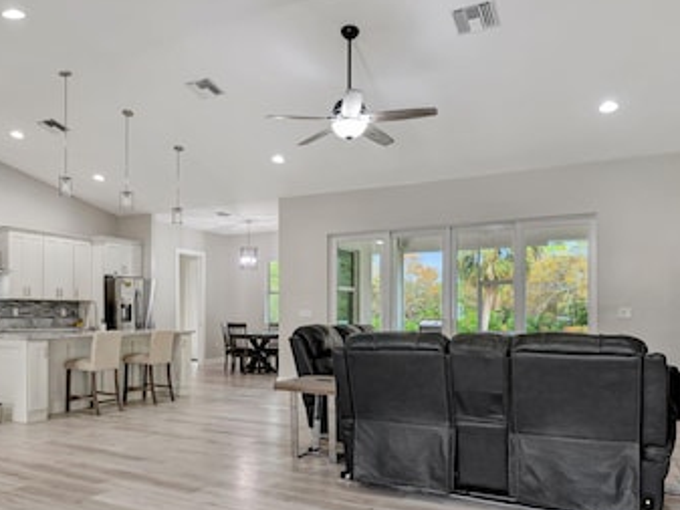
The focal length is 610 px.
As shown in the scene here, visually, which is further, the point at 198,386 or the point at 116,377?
the point at 198,386

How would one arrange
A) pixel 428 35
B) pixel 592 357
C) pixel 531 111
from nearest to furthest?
1. pixel 592 357
2. pixel 428 35
3. pixel 531 111

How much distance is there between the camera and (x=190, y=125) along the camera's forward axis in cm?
741

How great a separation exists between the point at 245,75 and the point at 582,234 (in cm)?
433

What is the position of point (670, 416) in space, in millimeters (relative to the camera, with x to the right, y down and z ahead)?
(1658, 832, 3189)

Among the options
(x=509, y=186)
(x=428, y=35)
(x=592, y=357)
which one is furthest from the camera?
(x=509, y=186)

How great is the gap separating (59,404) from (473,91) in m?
5.29

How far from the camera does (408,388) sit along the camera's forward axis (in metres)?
3.53

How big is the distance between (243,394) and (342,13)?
486cm

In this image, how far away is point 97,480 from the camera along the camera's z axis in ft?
12.1

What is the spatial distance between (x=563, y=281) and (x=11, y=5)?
20.9 feet

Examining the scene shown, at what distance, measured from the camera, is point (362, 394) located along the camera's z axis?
368cm

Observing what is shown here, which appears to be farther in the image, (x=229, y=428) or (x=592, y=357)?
(x=229, y=428)

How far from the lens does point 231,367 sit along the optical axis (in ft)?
35.7

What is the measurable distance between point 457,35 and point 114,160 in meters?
5.19

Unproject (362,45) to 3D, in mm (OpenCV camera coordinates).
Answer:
(163, -1803, 5588)

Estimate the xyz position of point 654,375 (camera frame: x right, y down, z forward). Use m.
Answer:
(1.52, 0.61, 3.09)

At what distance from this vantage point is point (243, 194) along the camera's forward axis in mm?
9340

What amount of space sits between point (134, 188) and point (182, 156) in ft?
5.32

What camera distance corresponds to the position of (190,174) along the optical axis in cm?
879

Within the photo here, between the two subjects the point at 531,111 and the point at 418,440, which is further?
the point at 531,111

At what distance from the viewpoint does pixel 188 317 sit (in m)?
12.5

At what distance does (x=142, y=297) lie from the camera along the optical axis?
10497mm
